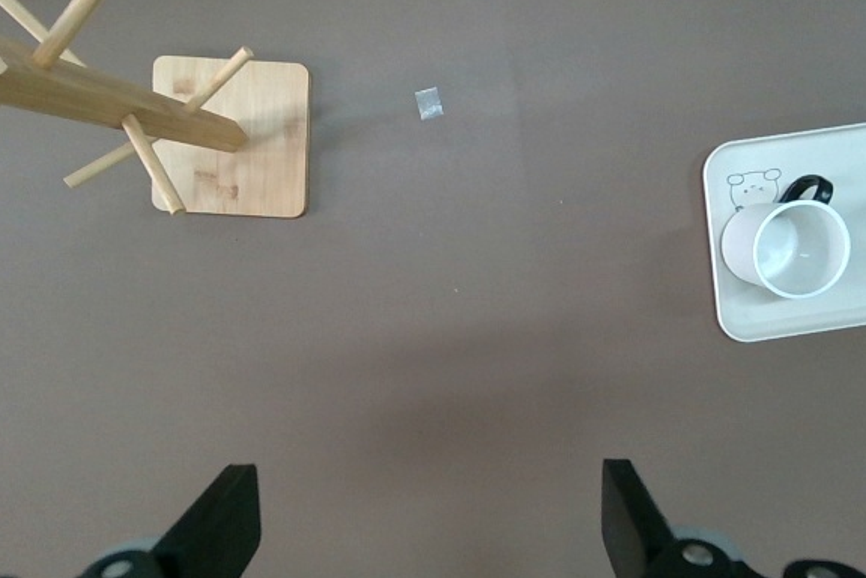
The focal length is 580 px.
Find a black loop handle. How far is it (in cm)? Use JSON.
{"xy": [824, 188], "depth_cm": 58.9}
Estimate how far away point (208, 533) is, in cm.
12.1
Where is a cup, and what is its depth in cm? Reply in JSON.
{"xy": [788, 247], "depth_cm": 63.6}
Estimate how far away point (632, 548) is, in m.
0.12
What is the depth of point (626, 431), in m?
0.65
